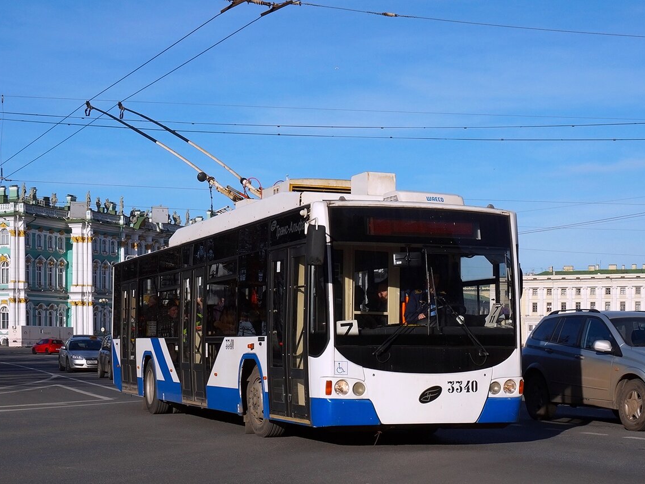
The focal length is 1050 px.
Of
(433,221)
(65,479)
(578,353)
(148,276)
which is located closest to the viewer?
(65,479)

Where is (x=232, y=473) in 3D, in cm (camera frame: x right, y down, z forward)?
(-90, 232, 1048)

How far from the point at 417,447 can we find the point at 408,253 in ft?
7.75

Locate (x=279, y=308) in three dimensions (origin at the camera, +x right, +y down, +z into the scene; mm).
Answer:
(-533, 828, 13000)

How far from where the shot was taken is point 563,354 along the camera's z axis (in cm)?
1663

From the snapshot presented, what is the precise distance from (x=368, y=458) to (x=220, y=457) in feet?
5.61

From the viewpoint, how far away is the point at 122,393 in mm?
26639

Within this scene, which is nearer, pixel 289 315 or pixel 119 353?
pixel 289 315

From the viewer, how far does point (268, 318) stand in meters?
13.3

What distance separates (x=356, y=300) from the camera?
11.9 meters

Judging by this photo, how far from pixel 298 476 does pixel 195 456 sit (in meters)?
2.26

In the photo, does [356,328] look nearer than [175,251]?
Yes

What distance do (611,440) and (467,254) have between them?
328 centimetres

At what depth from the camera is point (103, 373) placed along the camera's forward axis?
36.7 metres

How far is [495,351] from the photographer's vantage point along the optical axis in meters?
12.4

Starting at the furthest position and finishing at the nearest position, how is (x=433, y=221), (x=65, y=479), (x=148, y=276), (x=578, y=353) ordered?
(x=148, y=276), (x=578, y=353), (x=433, y=221), (x=65, y=479)

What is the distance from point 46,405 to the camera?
2240cm

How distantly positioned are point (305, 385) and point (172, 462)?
174 centimetres

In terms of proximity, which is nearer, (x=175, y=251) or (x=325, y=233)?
(x=325, y=233)

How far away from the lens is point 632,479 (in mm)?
9774

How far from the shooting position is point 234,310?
14.7m

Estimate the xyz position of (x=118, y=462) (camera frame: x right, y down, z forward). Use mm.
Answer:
(-2279, 2456, 11663)

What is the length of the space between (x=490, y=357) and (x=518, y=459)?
151 centimetres
